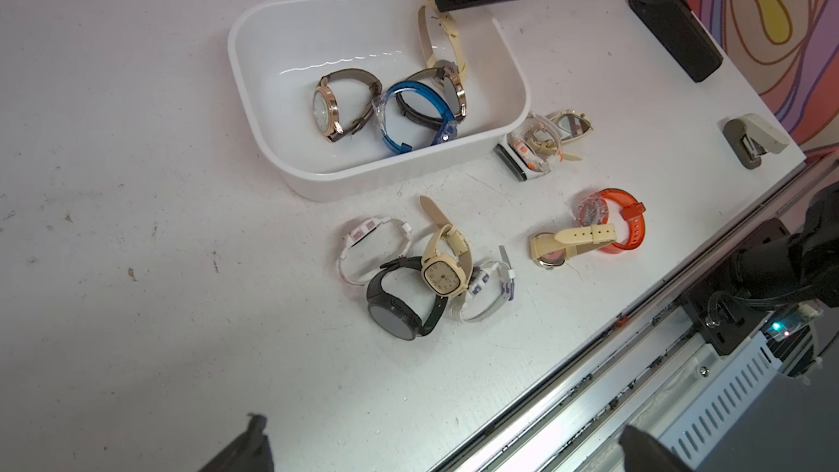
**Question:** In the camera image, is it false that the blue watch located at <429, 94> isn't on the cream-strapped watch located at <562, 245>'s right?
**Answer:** No.

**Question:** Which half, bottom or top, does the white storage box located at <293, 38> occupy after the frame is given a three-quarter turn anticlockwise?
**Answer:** Top.

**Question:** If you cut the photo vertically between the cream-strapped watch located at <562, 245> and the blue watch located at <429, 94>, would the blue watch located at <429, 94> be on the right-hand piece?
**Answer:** No.

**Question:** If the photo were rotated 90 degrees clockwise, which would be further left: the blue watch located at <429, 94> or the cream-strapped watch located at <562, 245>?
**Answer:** The cream-strapped watch.

